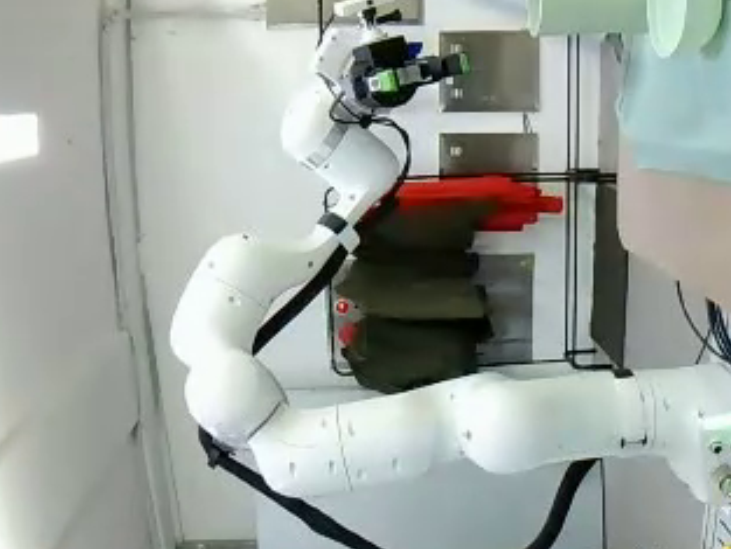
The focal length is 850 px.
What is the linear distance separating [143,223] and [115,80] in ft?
2.519

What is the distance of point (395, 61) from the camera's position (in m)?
1.057

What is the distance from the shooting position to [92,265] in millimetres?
3664

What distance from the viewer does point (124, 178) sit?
389.2cm

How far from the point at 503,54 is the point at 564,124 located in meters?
0.480

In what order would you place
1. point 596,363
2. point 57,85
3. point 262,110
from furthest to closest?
point 596,363
point 262,110
point 57,85

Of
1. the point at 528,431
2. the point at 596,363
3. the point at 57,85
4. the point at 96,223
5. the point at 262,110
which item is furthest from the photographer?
the point at 596,363

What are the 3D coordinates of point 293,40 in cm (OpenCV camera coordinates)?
(-36.9, -113.6, 402.5)

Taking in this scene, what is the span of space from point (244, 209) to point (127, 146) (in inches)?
26.55

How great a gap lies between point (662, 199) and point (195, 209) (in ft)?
11.324

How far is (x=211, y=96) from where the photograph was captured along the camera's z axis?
4070 millimetres

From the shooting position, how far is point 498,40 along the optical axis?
4.091 m

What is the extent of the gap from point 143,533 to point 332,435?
346.9 cm

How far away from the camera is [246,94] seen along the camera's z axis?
13.369ft

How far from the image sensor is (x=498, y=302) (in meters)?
4.496

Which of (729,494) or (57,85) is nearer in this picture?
(729,494)

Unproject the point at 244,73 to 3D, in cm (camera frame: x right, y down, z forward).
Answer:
(-60.4, -98.1, 404.9)

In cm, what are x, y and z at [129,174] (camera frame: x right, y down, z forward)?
(-114.0, -49.5, 397.7)

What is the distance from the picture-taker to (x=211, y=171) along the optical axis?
4.162m

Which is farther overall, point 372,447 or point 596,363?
point 596,363

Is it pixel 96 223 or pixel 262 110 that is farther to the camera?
pixel 262 110

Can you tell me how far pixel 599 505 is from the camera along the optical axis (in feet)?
15.557

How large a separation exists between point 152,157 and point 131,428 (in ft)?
4.363
